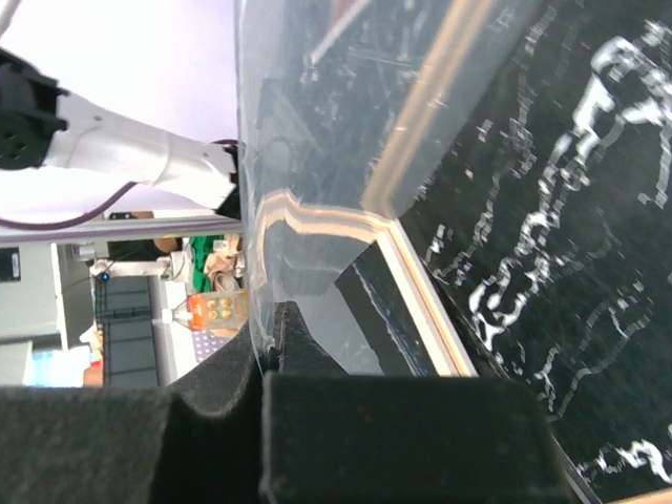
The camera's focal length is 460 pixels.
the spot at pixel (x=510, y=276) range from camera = 332 mm.
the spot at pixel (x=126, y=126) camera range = 448 mm.
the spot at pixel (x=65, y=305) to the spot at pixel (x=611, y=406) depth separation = 741 mm.
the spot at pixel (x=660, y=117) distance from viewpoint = 238 mm.
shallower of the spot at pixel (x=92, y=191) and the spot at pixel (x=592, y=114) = The spot at pixel (x=592, y=114).
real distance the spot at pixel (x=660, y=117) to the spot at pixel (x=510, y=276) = 132 mm.
